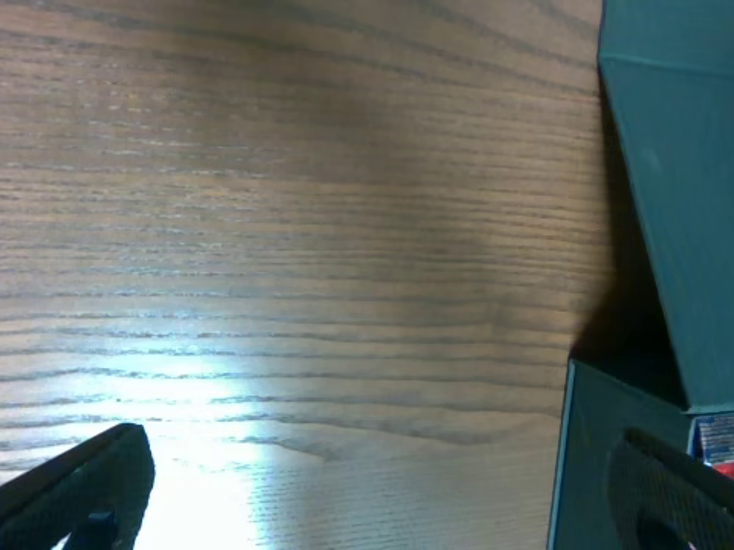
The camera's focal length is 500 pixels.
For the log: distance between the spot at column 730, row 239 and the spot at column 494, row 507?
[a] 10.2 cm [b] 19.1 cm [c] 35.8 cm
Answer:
b
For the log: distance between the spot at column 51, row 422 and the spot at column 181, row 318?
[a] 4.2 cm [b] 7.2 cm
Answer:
b
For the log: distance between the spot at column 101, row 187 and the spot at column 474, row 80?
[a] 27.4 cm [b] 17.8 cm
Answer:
b
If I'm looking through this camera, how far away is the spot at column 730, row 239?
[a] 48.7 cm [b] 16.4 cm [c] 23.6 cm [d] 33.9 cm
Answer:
c
